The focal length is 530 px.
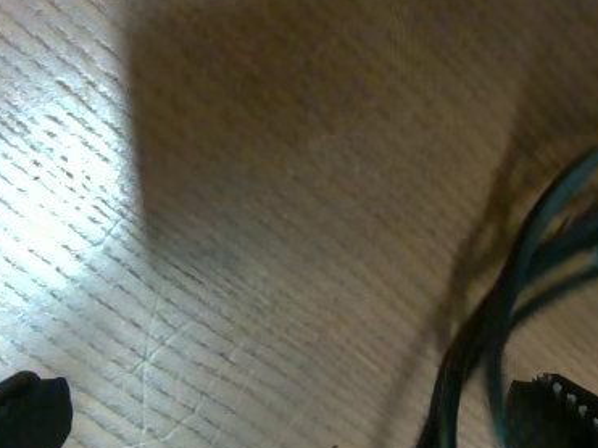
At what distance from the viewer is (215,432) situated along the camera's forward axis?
0.160 m

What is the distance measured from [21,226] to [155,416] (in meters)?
0.068

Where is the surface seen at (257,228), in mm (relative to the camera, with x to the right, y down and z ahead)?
(-11, 1, 135)

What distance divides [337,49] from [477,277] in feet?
0.246

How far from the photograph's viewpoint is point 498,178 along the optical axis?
13.7cm

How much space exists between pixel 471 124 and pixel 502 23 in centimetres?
2.4

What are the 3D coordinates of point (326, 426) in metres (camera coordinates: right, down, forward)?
(0.009, 0.063, 0.164)

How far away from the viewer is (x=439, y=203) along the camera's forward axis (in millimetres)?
138

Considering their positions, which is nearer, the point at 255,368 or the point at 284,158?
the point at 284,158

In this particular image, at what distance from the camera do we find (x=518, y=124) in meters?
0.132

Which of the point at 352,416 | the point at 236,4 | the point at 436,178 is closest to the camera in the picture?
the point at 236,4

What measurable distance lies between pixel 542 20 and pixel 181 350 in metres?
0.126

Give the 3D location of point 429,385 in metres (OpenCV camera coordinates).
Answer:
(0.040, 0.050, 0.162)

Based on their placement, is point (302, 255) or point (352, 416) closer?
point (302, 255)

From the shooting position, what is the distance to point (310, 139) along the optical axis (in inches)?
5.02

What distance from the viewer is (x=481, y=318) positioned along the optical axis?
15.4 cm

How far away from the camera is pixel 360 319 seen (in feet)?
0.491

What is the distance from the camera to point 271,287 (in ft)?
0.468

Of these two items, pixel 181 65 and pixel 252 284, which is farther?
pixel 252 284

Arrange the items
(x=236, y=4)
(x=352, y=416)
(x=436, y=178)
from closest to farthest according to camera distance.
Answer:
(x=236, y=4), (x=436, y=178), (x=352, y=416)

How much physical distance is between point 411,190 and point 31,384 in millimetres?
96

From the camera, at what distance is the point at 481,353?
159 millimetres

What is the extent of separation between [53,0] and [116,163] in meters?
0.037
